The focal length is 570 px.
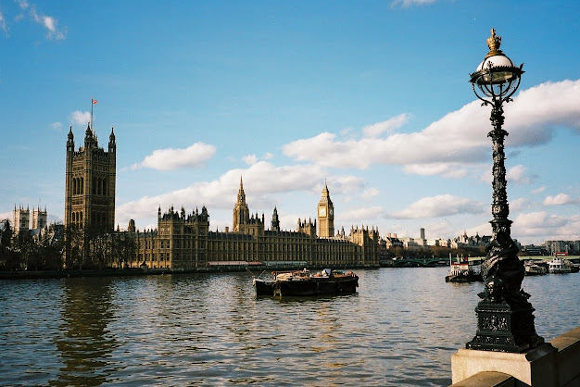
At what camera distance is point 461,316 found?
37030mm

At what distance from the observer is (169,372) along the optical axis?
1983cm

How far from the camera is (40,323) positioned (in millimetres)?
33093

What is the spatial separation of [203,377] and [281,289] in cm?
3699

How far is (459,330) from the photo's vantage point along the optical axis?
29702 millimetres

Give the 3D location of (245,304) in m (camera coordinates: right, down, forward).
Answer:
(-3.80, 9.37, 48.31)

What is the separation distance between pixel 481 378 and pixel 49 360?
18922 mm

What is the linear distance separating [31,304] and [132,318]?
13.7 meters

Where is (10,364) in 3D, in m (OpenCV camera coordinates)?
(-10.46, 6.41, 21.41)

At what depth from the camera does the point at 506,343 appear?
8.20 metres

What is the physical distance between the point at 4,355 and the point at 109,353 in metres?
4.19

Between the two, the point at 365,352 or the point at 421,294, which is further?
the point at 421,294

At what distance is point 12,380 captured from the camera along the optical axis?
61.4 ft

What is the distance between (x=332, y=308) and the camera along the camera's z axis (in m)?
43.4

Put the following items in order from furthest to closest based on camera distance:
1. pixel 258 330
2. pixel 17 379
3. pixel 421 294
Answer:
pixel 421 294, pixel 258 330, pixel 17 379

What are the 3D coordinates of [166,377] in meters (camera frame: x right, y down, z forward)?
(-4.14, 6.15, 19.11)

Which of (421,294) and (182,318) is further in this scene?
(421,294)

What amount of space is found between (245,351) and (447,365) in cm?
821

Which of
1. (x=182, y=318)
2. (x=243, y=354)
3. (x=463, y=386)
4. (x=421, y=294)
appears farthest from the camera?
(x=421, y=294)

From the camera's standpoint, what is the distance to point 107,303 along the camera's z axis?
47124 mm

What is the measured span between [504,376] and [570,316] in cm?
3380

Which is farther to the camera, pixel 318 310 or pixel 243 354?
pixel 318 310

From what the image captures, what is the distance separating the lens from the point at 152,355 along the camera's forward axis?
2325 centimetres
